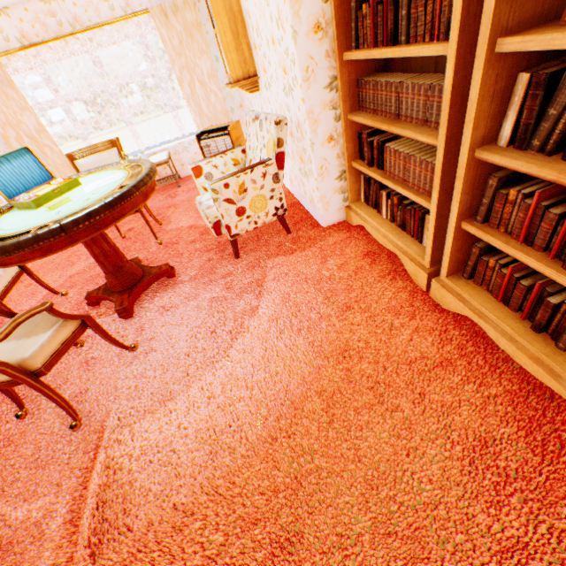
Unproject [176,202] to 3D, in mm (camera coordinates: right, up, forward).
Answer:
(-1889, 1434, 5016)

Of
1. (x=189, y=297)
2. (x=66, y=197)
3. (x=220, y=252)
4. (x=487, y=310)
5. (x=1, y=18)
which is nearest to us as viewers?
(x=487, y=310)

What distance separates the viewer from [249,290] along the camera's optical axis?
2725 millimetres

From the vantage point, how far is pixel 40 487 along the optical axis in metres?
1.76

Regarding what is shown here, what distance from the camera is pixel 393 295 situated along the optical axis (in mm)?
2234

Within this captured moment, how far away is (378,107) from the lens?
2191 millimetres

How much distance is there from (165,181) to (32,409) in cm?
448

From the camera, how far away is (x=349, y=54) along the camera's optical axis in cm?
212

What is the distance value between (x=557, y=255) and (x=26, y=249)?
2990 millimetres

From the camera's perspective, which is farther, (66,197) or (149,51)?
(149,51)

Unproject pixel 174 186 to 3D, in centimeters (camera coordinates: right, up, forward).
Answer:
(-220, 196, 574)

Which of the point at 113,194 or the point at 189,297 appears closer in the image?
the point at 113,194

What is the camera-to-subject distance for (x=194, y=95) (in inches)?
205

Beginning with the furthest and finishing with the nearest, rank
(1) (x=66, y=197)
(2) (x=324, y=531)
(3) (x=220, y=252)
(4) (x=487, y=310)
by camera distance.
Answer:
1. (3) (x=220, y=252)
2. (1) (x=66, y=197)
3. (4) (x=487, y=310)
4. (2) (x=324, y=531)

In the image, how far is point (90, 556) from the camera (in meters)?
1.41

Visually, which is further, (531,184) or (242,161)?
(242,161)

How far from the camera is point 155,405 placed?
6.62ft

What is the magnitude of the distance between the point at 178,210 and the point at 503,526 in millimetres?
4948

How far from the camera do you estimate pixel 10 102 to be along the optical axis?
15.0ft

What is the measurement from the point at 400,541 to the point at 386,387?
69 centimetres

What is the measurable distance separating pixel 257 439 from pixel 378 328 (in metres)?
1.10

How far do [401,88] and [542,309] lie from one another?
158 cm

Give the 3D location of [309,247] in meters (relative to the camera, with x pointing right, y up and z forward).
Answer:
(0.29, 0.38, 3.02)
